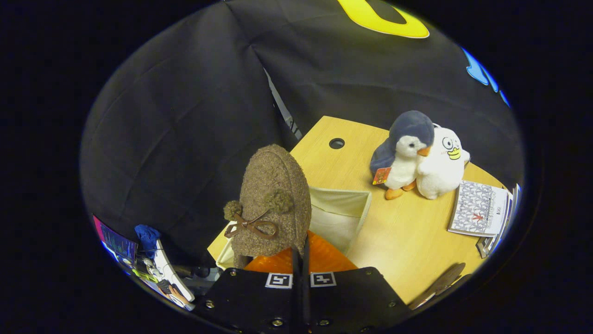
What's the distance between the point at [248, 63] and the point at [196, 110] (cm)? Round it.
~37 cm
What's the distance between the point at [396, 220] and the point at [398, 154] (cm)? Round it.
~19 cm
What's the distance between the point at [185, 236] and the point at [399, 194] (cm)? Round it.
~113 cm
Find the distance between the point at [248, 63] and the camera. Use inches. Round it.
~21 in
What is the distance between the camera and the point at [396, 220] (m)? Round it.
~0.32 m
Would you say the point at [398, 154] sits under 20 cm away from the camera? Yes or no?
no
